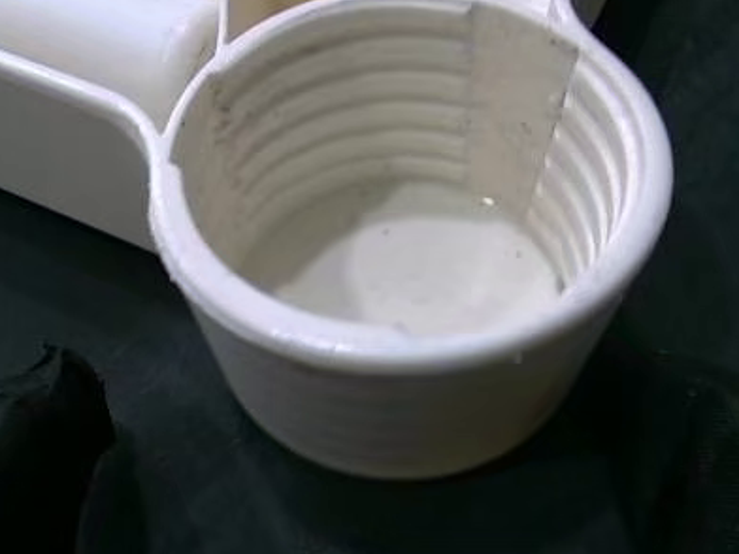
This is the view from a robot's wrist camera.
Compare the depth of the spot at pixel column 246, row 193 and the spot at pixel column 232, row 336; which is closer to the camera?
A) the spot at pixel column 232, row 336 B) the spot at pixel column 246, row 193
A)

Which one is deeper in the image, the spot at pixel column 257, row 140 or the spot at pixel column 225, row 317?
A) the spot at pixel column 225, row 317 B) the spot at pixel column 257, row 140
B)

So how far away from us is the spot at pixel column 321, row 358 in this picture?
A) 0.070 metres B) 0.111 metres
A)

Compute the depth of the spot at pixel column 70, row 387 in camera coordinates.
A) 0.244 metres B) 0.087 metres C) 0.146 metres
B)

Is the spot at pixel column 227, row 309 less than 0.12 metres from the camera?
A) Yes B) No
A)

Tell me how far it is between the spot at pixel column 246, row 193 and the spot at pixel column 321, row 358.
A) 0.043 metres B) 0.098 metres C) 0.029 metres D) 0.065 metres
A)

